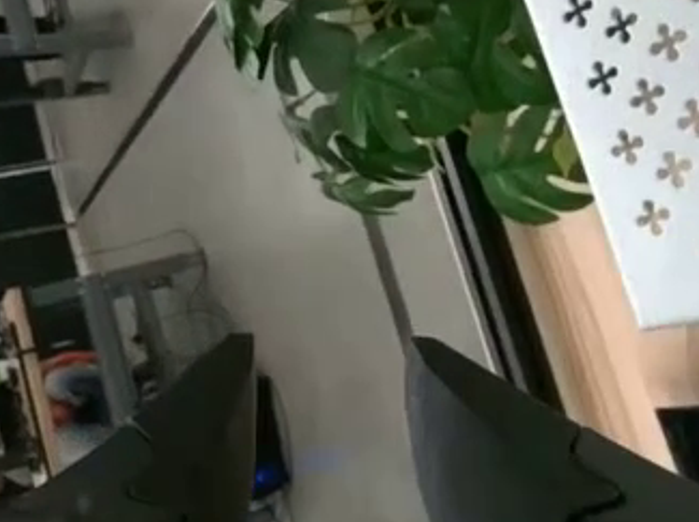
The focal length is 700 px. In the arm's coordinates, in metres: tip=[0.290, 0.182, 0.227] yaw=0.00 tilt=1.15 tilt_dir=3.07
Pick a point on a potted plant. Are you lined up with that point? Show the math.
Potted plant: at (405, 33)
Spot straight below the gripper: (694, 298)
Error right in the picture ≈ -0.154 m
Error up in the picture ≈ 0.054 m
Picture right, in the arm's axes = (cos(yaw), sin(yaw)) = (cos(0.00), sin(0.00)) = (1.000, 0.000)
Picture up, in the arm's axes = (-sin(yaw), cos(yaw)) = (0.000, 1.000)
Move = error right · picture right + error up · picture up = -0.154 · (1.000, 0.000) + 0.054 · (0.000, 1.000) = (-0.154, 0.054) m
New position = tip + move = (0.290, 0.182) + (-0.154, 0.054) = (0.136, 0.236) m
Distance to move = √((-0.154)² + 0.054²) = 0.163 m
Lined up (within 0.02 m)? 0.163 ≥ 0.02, so no
